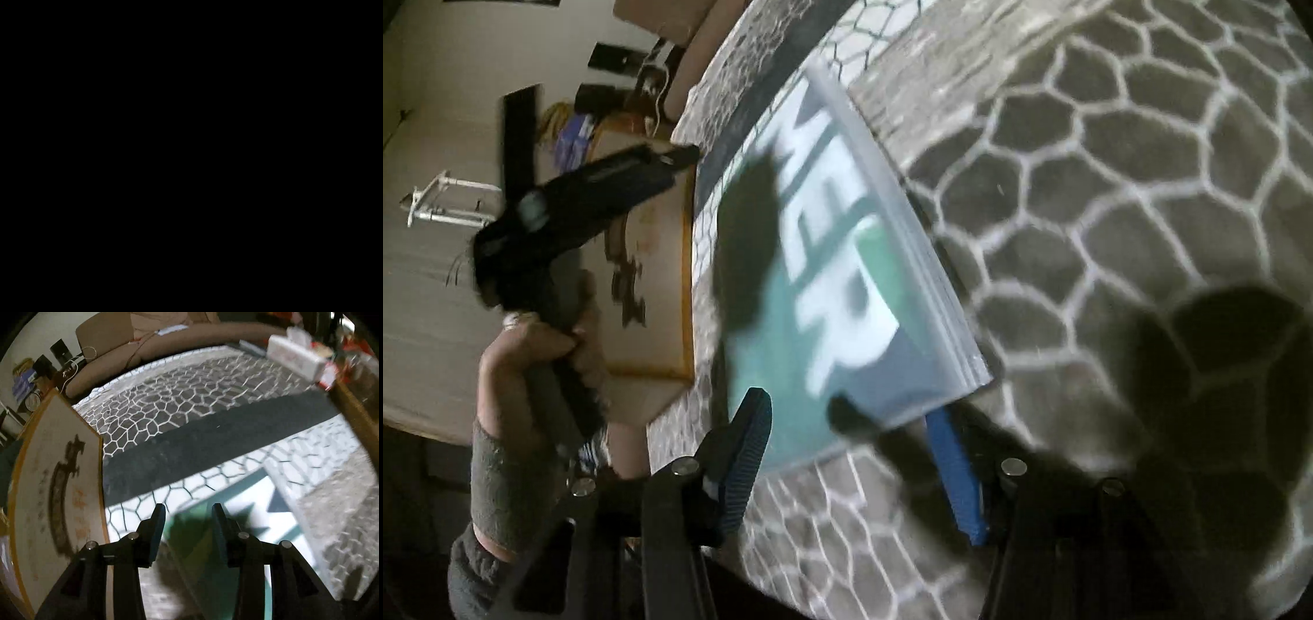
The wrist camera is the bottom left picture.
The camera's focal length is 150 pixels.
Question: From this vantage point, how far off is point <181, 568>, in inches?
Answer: Depth: 5.8 in.

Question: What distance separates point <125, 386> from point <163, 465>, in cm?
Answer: They're about 32.4 cm apart.

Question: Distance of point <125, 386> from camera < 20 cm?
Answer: No

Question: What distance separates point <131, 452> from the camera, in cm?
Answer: 23.7 cm from the camera.

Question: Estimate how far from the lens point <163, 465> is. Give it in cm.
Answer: Estimated at 21.3 cm.

